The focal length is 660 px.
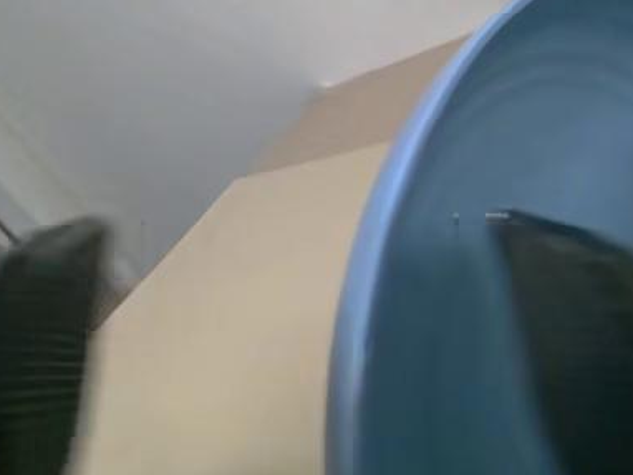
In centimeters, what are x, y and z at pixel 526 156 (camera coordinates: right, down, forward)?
(4.5, -1.8, 14.8)

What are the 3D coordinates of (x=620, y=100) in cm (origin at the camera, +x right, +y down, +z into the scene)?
(7.4, -3.4, 16.8)

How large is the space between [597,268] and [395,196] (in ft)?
0.091

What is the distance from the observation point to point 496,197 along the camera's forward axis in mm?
139

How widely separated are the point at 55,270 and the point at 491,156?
92mm

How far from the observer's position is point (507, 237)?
0.098 meters

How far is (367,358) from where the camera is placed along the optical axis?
88 millimetres

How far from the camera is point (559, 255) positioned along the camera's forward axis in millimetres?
89

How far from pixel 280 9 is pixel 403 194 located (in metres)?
0.812

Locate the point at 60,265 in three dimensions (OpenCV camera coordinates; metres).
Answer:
(-0.033, 0.004, 0.081)

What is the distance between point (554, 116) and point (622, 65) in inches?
1.09

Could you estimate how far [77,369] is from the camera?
81mm

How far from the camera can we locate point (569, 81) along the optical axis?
155 mm

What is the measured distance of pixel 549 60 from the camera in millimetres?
148

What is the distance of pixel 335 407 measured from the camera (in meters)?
0.087

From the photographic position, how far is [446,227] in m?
0.122

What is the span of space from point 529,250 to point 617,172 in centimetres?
9.0

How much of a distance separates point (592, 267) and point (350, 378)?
0.032m
